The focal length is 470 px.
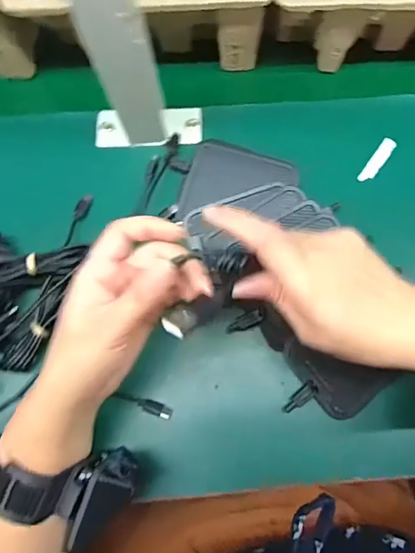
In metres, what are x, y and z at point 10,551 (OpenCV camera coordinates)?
(-0.133, 0.187, 0.353)

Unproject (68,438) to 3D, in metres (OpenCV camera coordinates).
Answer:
(-0.088, 0.103, 0.321)

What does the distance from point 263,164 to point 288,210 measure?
0.201 ft

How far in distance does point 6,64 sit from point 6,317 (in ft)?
0.808

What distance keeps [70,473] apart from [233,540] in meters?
0.154

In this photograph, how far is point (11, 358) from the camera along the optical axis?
0.412 m

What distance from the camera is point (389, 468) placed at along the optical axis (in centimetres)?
43.0

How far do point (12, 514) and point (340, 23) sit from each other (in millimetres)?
463

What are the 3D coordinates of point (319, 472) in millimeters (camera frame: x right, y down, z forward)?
(108, 183, 453)

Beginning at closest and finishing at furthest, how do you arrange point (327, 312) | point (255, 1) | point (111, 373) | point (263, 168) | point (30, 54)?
point (327, 312)
point (111, 373)
point (255, 1)
point (263, 168)
point (30, 54)

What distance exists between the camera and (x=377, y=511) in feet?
1.349

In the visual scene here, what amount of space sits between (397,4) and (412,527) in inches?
17.13

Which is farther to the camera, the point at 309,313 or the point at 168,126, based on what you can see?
the point at 168,126

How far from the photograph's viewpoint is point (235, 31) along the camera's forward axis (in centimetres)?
41.3

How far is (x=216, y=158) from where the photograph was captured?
43.0cm

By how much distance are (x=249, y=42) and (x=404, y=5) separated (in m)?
0.143

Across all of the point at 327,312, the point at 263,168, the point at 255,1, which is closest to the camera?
the point at 327,312

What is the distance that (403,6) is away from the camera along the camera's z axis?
0.363 m

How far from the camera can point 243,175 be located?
17.01 inches

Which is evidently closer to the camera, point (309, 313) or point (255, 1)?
point (309, 313)

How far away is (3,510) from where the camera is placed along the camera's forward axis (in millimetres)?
321

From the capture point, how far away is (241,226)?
0.861 ft

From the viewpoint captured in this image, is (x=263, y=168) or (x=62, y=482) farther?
(x=263, y=168)
